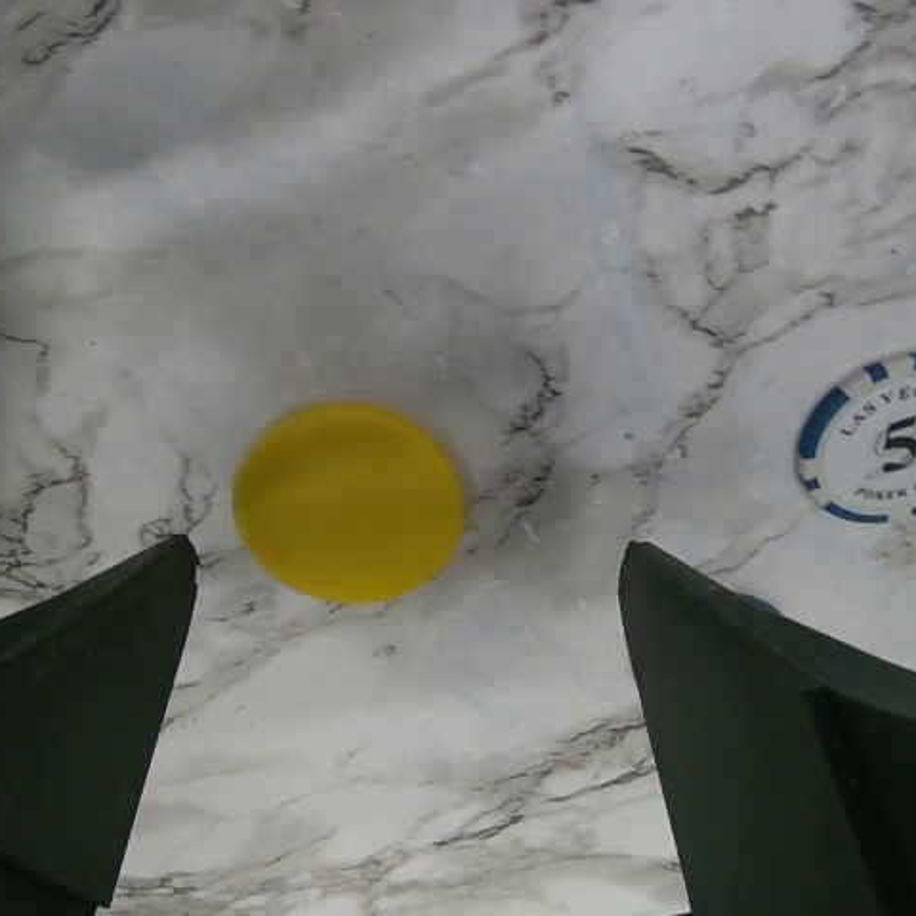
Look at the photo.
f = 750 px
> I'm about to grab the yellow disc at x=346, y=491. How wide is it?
5.0 centimeters
